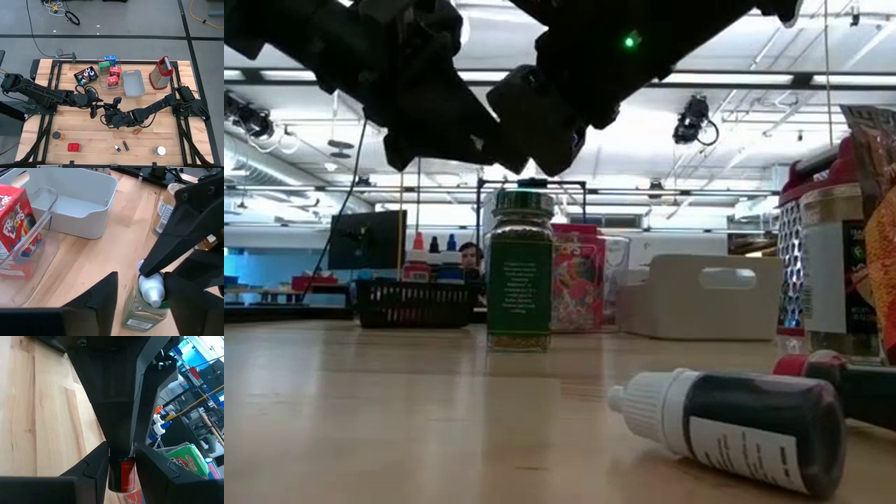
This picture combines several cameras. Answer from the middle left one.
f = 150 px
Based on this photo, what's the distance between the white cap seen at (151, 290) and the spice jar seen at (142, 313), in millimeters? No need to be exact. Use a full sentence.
A straight line from the white cap seen at (151, 290) to the spice jar seen at (142, 313) would be 79 mm long.
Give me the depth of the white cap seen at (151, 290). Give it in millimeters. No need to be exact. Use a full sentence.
The estimated depth of the white cap seen at (151, 290) from the camera is 97 mm.
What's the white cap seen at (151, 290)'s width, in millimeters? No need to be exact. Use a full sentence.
The estimated width of the white cap seen at (151, 290) is 15 mm.
